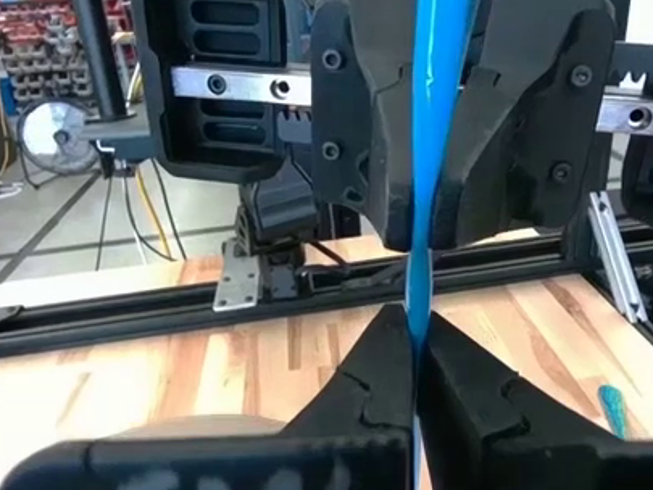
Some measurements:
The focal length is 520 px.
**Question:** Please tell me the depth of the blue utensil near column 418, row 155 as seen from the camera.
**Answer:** 78 millimetres.

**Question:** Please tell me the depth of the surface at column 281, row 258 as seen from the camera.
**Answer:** 613 millimetres.

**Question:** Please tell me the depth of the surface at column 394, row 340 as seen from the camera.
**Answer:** 88 millimetres.

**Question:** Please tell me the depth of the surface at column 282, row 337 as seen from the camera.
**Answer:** 581 millimetres.

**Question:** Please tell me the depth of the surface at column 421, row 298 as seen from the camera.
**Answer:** 89 millimetres.

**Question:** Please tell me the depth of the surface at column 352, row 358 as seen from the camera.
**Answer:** 81 millimetres.

